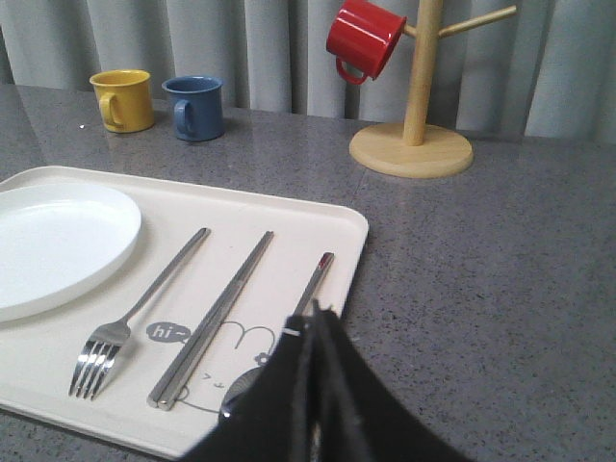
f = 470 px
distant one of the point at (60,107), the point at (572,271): the point at (60,107)
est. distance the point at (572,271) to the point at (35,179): 525 millimeters
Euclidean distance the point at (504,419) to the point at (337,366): 231 millimeters
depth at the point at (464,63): 620 millimeters
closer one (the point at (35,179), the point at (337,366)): the point at (337,366)
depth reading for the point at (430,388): 289 millimeters
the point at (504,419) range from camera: 272 millimeters
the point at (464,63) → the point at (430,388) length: 469 millimeters
